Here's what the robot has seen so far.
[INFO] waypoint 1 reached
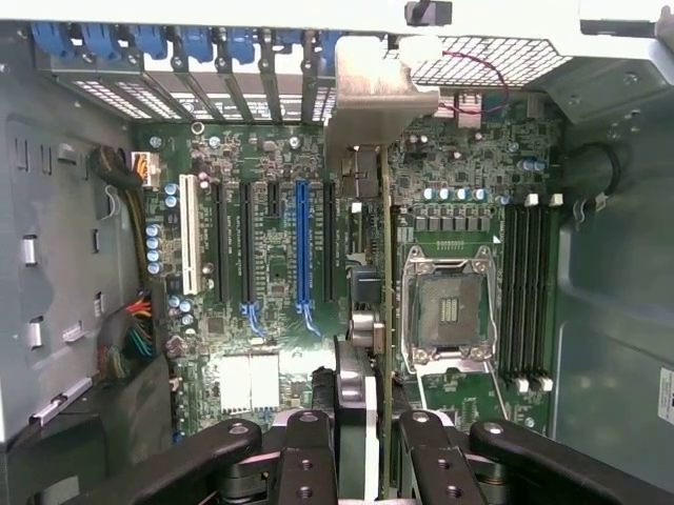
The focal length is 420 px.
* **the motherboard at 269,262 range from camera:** 31 centimeters
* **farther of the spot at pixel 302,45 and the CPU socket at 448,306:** the CPU socket at 448,306
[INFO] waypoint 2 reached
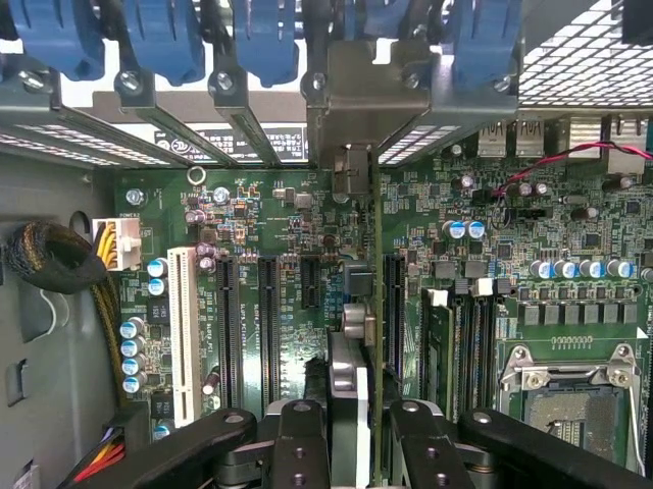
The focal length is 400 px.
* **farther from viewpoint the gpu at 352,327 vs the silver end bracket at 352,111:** the gpu
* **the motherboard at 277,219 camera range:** 20 centimeters
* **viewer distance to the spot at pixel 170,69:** 8 centimeters
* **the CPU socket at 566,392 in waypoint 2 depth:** 21 centimeters
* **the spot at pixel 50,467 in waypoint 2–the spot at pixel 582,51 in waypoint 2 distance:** 23 centimeters
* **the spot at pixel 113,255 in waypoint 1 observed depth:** 27 centimeters
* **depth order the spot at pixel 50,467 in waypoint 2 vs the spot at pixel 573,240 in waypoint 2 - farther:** the spot at pixel 573,240 in waypoint 2
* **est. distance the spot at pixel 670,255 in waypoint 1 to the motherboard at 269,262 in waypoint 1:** 25 centimeters
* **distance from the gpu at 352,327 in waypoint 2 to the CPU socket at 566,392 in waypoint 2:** 14 centimeters
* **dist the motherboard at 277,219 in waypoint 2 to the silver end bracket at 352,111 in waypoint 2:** 11 centimeters
